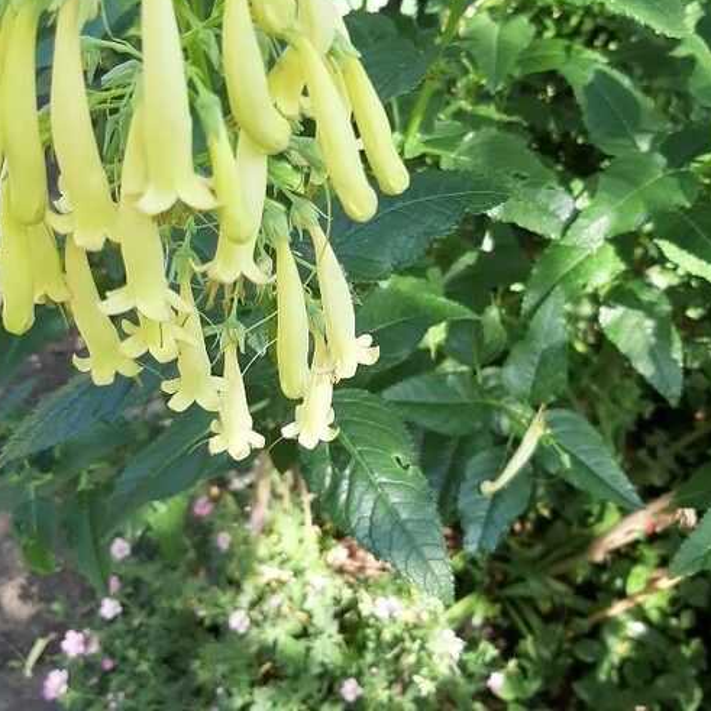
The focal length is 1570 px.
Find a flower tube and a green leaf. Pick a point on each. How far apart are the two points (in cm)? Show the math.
Flower tube: at (162, 70), depth ≈ 23.1 cm
Green leaf: at (381, 491), depth ≈ 31.5 cm
Difference in the image plane ≈ 8.1 cm
Depth difference = 31.5 − 23.1 = 8.4 cm
Distance = √(difference in the image plane² + depth difference²) = √(8.1² + 8.4²) = 11.7 cm
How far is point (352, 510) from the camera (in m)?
0.314
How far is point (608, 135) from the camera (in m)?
0.396
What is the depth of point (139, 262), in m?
0.254
